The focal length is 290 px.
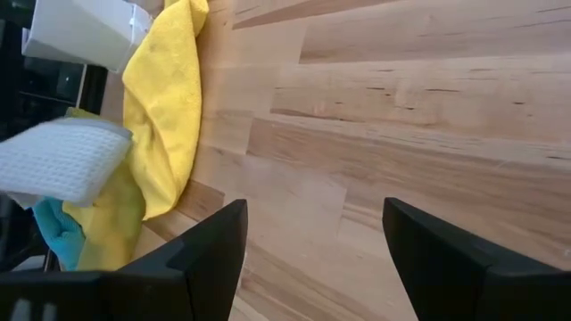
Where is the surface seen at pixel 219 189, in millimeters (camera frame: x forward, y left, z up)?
(313, 76, -30)

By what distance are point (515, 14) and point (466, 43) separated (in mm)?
26

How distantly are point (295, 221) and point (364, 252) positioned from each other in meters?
0.064

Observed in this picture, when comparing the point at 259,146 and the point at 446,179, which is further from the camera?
the point at 259,146

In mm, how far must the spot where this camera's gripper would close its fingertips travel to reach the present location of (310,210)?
128

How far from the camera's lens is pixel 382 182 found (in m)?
0.201

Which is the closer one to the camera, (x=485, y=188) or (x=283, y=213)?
(x=485, y=188)

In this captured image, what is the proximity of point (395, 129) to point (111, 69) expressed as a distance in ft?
1.625

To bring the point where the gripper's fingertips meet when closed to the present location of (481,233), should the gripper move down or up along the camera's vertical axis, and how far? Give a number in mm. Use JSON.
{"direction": "down", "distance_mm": 21}

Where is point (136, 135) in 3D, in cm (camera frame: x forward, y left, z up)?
(36.0, 19.2, 3.4)

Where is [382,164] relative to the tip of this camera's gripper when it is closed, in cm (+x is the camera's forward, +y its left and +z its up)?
(9.3, -5.4, 1.7)

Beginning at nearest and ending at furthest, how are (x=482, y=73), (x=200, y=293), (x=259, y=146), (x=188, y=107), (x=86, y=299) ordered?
(x=86, y=299)
(x=200, y=293)
(x=482, y=73)
(x=259, y=146)
(x=188, y=107)

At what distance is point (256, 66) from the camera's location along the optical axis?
300mm

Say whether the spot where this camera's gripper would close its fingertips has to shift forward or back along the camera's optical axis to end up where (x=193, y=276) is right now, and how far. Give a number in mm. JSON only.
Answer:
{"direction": "back", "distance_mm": 48}

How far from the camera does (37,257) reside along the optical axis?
1.966ft

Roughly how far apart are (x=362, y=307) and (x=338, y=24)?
0.718 ft

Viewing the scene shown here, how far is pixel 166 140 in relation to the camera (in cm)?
34.0

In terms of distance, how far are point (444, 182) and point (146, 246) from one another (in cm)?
38.6

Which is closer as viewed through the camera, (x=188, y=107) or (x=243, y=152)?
(x=243, y=152)

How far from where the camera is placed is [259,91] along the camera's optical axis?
0.958 feet

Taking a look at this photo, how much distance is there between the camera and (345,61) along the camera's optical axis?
0.231 metres

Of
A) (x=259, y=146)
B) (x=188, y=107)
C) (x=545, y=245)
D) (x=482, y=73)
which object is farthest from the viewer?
(x=188, y=107)

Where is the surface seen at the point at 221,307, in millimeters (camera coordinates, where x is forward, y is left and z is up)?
(79, 19, -40)

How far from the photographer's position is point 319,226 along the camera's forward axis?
0.229m

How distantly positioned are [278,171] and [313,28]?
132 mm

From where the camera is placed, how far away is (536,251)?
14.5cm

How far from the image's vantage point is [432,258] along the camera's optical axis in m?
0.075
